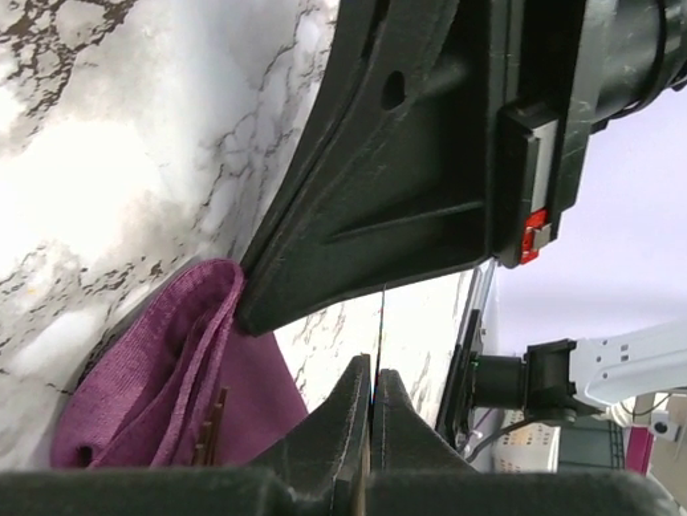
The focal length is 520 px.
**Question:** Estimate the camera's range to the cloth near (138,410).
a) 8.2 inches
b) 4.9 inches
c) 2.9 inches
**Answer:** b) 4.9 inches

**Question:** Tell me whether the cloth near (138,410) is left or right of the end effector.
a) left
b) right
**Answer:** a) left

